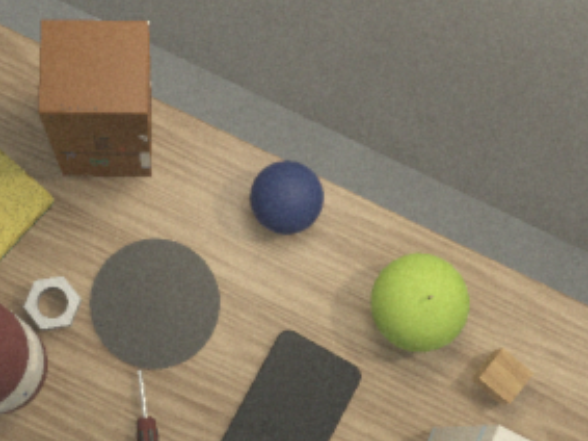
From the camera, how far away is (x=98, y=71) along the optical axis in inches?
34.27

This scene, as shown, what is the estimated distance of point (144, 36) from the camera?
877mm

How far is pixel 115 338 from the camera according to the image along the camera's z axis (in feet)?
3.462

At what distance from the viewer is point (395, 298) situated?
1020 mm

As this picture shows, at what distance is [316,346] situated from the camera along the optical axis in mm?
1065

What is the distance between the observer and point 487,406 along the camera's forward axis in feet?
3.540

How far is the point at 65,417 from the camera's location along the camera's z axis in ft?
3.431

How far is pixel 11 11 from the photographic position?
6.592 ft

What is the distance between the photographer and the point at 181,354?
1.058 meters
